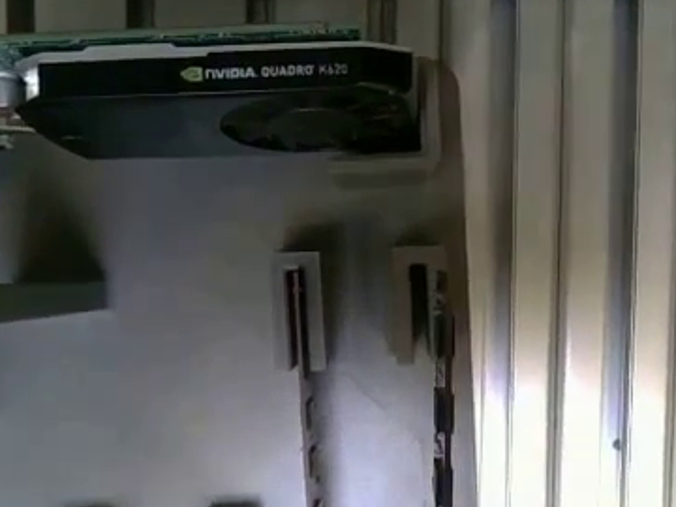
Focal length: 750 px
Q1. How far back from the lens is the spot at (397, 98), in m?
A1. About 0.17 meters.

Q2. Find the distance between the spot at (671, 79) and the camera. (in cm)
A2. The depth is 23 centimeters.

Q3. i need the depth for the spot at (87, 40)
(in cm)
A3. I'd estimate 17 centimeters.

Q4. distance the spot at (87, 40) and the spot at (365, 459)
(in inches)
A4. My estimate is 6 inches.

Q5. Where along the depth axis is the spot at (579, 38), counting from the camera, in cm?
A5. Somewhere near 24 centimeters.

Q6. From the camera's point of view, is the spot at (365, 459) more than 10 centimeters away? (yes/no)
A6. Yes

